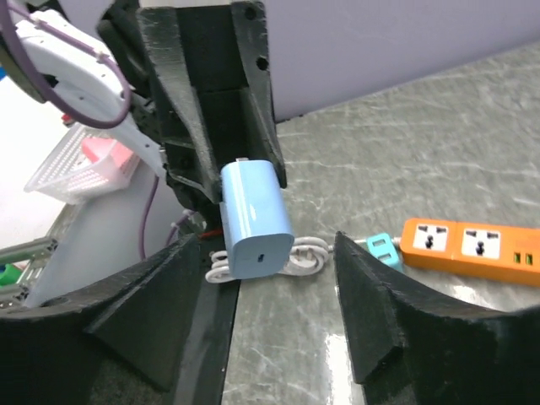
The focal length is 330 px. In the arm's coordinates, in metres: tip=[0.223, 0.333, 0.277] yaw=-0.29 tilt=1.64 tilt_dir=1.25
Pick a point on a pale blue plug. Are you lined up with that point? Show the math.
Pale blue plug: pixel (257, 229)
Spot straight below the gripper: (264, 241)
Gap right in the image ≈ 0.003 m
Gap up in the image ≈ -0.004 m
Image right, in the arm's axes = (cos(yaw), sin(yaw)) = (cos(-0.29), sin(-0.29)) = (0.958, -0.286)
Image up, in the arm's axes = (-sin(yaw), cos(yaw)) = (0.286, 0.958)
Move = gap right * image right + gap up * image up = 0.003 * (0.958, -0.286) + (-0.004) * (0.286, 0.958) = (0.002, -0.005) m
New position = tip + move = (0.223, 0.333) + (0.002, -0.005) = (0.225, 0.328) m
Length of the move = sqrt(0.002^2 + (-0.005)^2) = 0.005 m
Lined up (within 0.02 m)? 0.005 < 0.02, so yes
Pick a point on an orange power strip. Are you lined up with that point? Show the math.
Orange power strip: pixel (503, 253)
Spot straight below the gripper: (264, 241)
Gap right in the image ≈ 0.155 m
Gap up in the image ≈ 0.106 m (measured parallel to the ground, though from here the point appears below the landing spot)
Image right, in the arm's axes = (cos(yaw), sin(yaw)) = (cos(-0.29), sin(-0.29)) = (0.958, -0.286)
Image up, in the arm's axes = (-sin(yaw), cos(yaw)) = (0.286, 0.958)
Move = gap right * image right + gap up * image up = 0.155 * (0.958, -0.286) + 0.106 * (0.286, 0.958) = (0.179, 0.057) m
New position = tip + move = (0.223, 0.333) + (0.179, 0.057) = (0.402, 0.390) m
Length of the move = sqrt(0.179^2 + 0.057^2) = 0.188 m
Lined up (within 0.02 m)? 0.188 >= 0.02, so no
